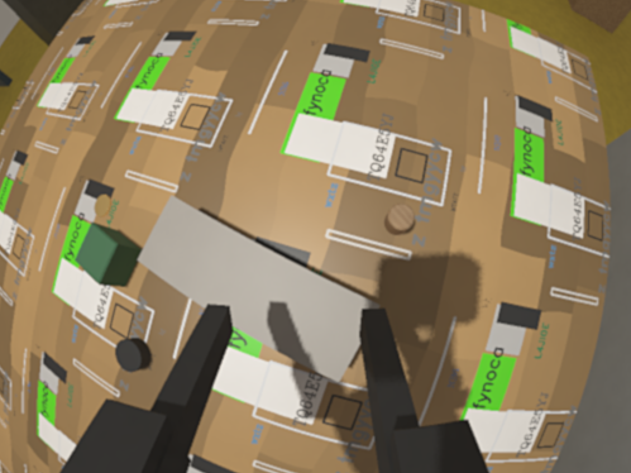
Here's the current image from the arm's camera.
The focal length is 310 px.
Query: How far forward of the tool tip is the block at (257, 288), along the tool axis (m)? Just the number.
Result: 0.060
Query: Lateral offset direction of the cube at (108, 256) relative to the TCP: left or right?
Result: left
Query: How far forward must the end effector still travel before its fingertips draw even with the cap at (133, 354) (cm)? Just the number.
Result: 5.7
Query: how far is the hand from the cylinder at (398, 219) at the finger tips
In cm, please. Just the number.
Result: 11.9
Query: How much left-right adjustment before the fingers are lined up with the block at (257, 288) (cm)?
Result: 2.9 to the left
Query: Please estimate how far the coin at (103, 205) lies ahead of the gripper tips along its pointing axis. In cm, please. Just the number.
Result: 14.1
